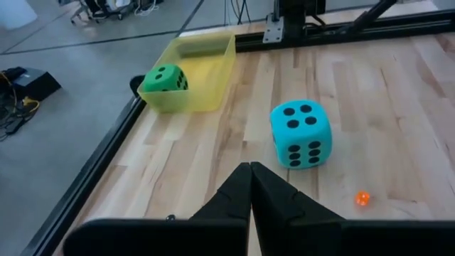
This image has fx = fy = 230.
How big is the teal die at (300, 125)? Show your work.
Physical span ~ 10.5 cm
Edges: (296, 100), (307, 167)
Span in pixels = sqrt((307 - 296)**2 + (167 - 100)**2) = 68 px
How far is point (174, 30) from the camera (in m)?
3.278
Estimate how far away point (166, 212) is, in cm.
36.9
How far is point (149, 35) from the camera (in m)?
3.354
